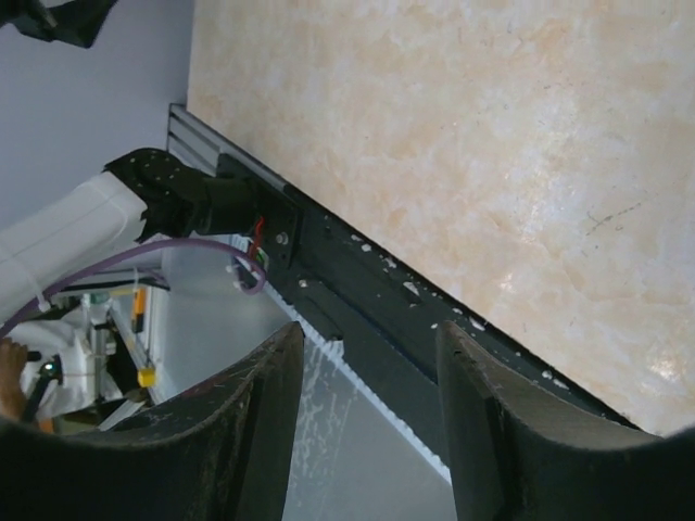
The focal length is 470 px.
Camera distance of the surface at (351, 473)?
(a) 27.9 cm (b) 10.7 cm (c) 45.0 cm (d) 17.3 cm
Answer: c
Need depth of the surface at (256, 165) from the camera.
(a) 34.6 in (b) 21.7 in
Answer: b
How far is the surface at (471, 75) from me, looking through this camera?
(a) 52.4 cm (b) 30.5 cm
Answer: b
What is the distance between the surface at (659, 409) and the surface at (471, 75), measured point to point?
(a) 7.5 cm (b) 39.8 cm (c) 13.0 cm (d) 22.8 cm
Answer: d
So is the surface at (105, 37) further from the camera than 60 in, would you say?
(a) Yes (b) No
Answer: b
